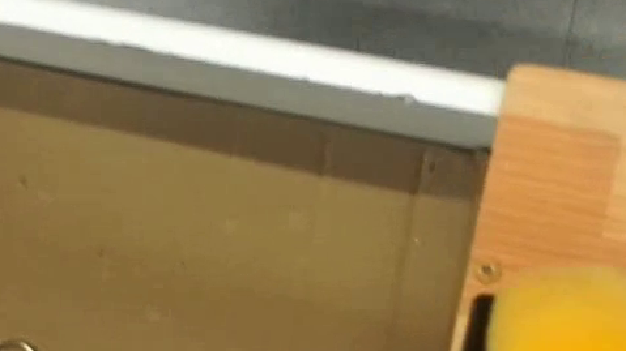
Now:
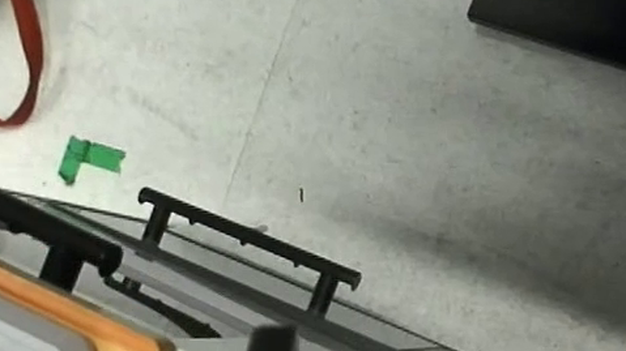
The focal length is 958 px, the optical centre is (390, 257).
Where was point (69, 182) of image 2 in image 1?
out of view
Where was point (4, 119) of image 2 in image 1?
out of view
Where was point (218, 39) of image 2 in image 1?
out of view
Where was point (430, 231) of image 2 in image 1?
hidden
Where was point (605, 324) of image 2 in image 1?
hidden
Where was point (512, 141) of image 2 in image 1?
out of view
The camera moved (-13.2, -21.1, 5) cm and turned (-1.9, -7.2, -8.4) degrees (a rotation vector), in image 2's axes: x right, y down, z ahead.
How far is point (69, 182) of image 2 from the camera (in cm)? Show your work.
Match in image 1: out of view, so can't triangulate
Depth ≈ 100.1 cm
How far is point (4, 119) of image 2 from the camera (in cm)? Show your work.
Match in image 1: out of view, so can't triangulate
Depth ≈ 102.5 cm
